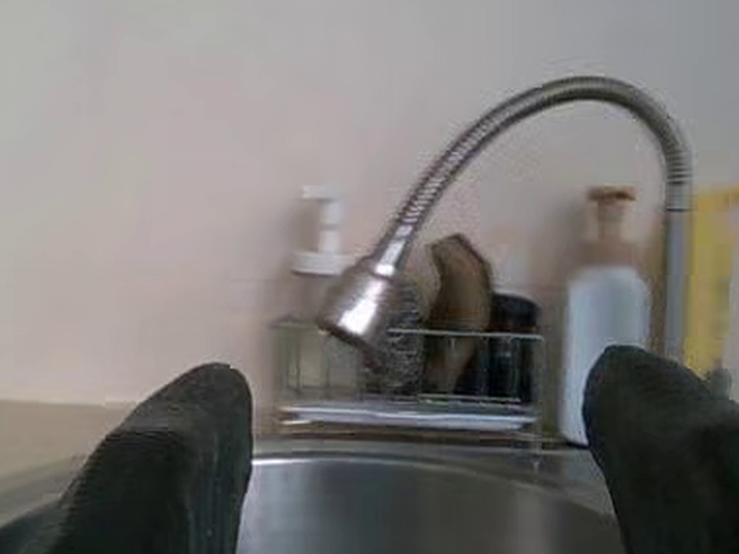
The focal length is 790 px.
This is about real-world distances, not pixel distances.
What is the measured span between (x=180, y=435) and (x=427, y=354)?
20.18 inches

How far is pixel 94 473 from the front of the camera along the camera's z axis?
6.6 cm

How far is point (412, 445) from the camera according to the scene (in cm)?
56.0

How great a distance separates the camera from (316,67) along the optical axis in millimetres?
632

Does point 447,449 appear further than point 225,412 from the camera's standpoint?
Yes

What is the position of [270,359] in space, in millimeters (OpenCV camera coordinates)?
(-82, 69, 648)

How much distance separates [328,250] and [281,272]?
0.064 metres

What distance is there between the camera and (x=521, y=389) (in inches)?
22.48

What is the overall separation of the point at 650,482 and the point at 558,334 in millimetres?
519

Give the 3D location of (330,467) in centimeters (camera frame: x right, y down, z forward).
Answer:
(-2.7, 13.1, 53.7)

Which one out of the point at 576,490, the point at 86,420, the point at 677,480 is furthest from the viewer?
the point at 86,420

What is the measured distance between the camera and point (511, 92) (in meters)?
0.614

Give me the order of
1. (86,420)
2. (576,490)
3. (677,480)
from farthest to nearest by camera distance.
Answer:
(86,420)
(576,490)
(677,480)

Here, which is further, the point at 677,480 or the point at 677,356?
the point at 677,356

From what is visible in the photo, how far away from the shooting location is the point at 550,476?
51.7 centimetres

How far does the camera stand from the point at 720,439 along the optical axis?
0.233 ft

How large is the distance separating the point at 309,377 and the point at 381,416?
2.81 inches

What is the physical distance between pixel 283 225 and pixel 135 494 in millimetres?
582

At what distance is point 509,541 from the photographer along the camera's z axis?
1.646 feet

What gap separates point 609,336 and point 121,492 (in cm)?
53.2

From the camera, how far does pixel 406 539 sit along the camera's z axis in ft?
1.728

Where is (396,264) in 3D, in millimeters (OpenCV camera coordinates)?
(13, -6, 405)

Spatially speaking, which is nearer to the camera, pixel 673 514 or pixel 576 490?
pixel 673 514
